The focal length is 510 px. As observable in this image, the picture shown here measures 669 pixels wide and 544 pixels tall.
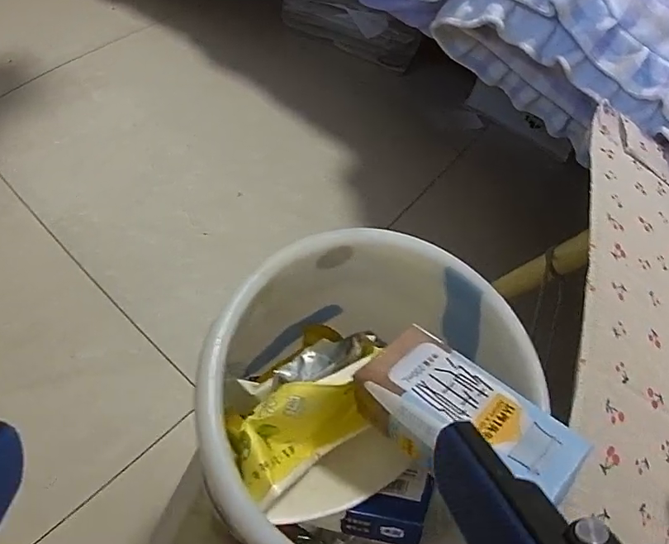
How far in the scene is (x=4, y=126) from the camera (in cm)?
62.5

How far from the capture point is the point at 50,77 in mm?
703

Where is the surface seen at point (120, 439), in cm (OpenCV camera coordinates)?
(-21.0, 17.0, 45.8)

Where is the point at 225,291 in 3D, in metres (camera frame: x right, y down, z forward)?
(-0.126, 0.022, 0.582)

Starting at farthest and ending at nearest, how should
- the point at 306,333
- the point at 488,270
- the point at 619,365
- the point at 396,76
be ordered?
1. the point at 396,76
2. the point at 488,270
3. the point at 306,333
4. the point at 619,365

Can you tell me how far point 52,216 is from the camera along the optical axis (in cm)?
56.9

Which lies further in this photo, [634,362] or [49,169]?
[49,169]

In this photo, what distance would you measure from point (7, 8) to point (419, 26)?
2.743 ft

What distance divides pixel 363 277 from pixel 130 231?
1.301 ft

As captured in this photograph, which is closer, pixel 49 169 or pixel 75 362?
pixel 75 362

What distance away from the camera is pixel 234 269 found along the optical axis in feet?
1.98

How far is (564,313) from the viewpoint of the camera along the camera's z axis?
0.72m

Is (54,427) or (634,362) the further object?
(54,427)

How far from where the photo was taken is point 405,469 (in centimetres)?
27.7

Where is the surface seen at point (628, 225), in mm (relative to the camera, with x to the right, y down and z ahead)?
(238, -37, 357)

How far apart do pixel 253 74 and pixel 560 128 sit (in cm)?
50.7

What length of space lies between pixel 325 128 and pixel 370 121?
3.49 inches

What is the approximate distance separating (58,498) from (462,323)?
0.40 meters

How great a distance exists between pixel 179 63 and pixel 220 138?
20.1 cm

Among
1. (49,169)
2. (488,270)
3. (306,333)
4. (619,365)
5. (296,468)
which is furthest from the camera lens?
(488,270)

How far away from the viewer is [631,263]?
0.33 m

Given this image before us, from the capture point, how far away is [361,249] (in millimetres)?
278

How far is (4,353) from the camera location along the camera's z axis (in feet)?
1.51
